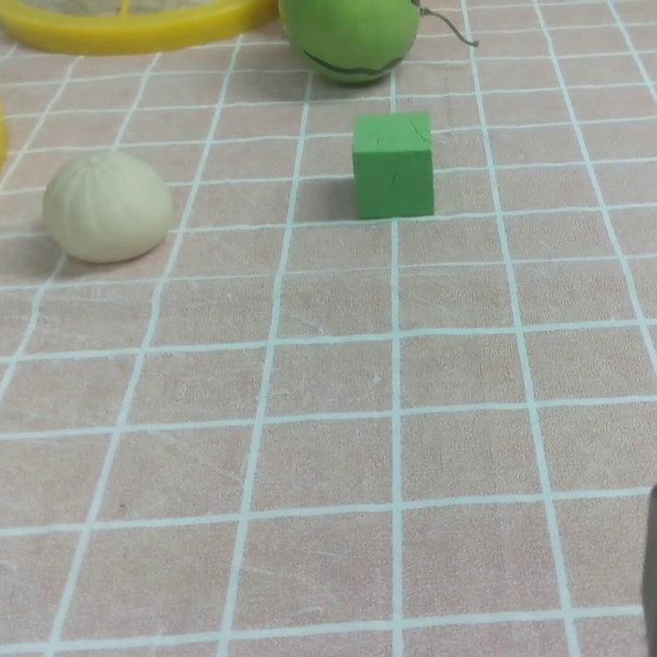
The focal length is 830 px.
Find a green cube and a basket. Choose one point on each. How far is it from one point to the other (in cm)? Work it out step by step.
Green cube: at (391, 135), depth ≈ 37.1 cm
Basket: at (123, 28), depth ≈ 50.9 cm
Offset in the image plane ≈ 19.9 cm
Depth offset = 50.9 − 37.1 = 13.8 cm
Distance = √(offset in the image plane² + depth offset²) = √(19.9² + 13.8²) = 24.2 cm
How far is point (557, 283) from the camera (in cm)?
34.7
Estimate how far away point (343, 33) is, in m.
0.44
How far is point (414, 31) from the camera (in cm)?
46.4
